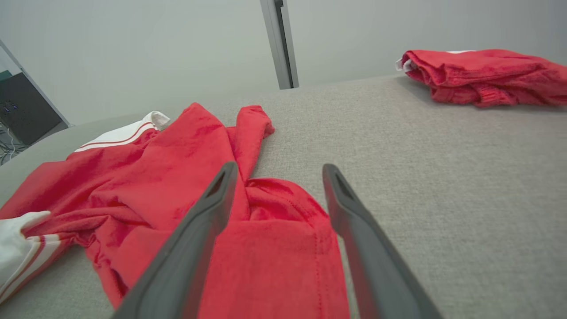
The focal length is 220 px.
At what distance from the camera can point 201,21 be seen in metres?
0.593

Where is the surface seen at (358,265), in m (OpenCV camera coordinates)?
(0.024, 0.035, 0.068)

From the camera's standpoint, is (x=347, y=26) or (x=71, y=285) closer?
(x=71, y=285)

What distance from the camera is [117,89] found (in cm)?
77.9

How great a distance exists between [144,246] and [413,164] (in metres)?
0.225

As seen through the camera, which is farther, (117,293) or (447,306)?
(117,293)

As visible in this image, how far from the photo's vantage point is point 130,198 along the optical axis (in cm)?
18.4

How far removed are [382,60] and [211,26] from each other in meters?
0.486

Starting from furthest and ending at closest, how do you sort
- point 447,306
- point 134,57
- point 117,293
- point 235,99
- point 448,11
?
point 134,57
point 448,11
point 235,99
point 117,293
point 447,306

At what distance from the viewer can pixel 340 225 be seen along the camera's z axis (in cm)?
8.3

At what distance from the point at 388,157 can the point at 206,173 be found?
17.1 centimetres

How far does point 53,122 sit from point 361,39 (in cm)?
238.8

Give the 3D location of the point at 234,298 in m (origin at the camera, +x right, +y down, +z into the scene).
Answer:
(-0.027, 0.083, 0.124)

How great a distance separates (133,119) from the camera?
17.15 inches

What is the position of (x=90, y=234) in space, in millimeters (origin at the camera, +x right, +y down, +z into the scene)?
(-167, 68, 184)

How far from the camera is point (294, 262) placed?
136mm

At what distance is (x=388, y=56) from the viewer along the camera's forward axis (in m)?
0.583

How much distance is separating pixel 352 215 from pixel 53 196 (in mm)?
300

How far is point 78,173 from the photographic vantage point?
0.235 meters

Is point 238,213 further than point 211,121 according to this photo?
No

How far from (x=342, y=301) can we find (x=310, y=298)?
0.71 inches

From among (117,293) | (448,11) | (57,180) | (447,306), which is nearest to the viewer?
(447,306)

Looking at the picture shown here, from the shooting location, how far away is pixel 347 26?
55.4cm
